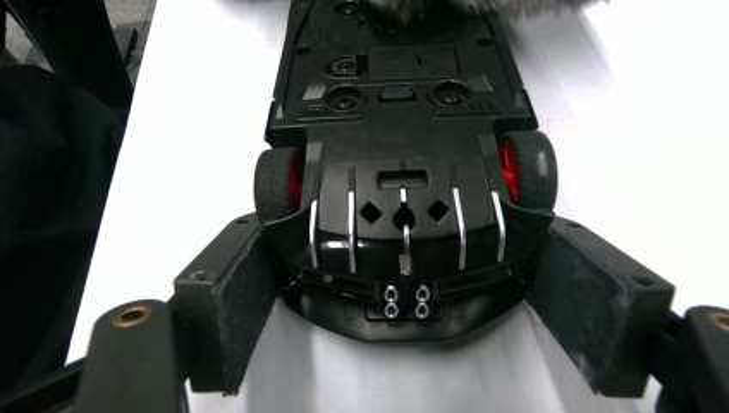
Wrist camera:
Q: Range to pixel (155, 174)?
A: 12.7 centimetres.
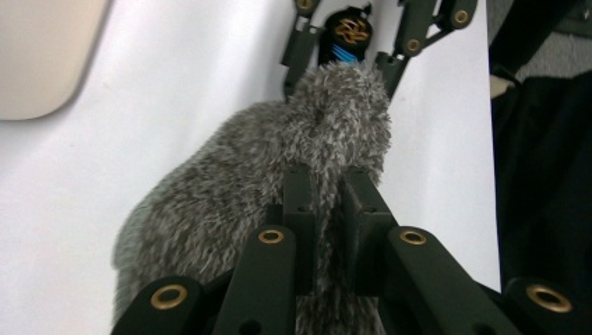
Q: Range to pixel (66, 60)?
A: 21.3 centimetres.
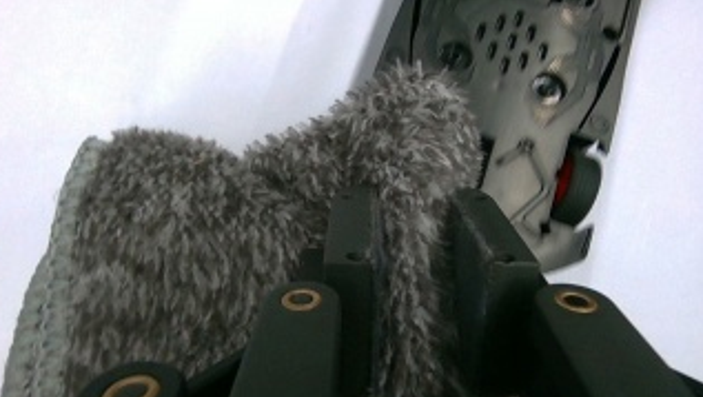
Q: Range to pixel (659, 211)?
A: 16.0 centimetres.
